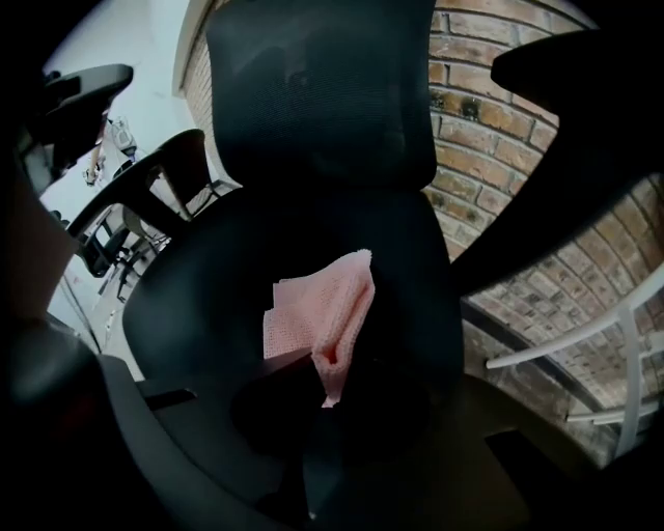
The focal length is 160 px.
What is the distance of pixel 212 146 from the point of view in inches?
53.38

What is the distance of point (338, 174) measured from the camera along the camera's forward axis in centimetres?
26.8

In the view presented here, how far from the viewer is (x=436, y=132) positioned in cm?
23.0

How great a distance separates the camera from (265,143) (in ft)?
0.791

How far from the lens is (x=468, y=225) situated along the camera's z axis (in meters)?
0.323

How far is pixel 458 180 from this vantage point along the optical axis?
271mm

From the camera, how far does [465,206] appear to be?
0.299 meters

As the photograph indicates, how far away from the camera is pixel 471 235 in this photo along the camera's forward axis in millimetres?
335
